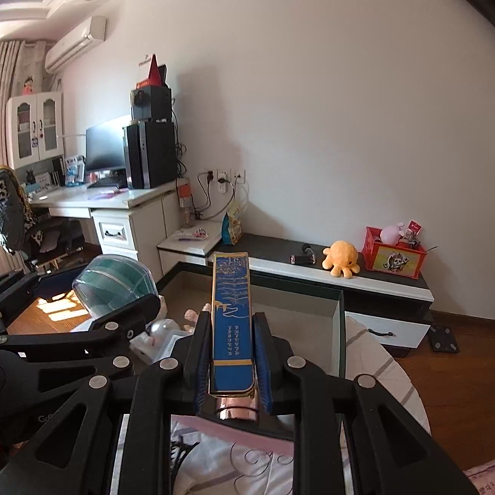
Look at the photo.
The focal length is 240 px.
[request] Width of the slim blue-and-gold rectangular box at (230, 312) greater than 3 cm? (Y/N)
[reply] N
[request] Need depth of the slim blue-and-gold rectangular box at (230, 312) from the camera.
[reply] The slim blue-and-gold rectangular box at (230, 312) sits about 10.6 cm away.
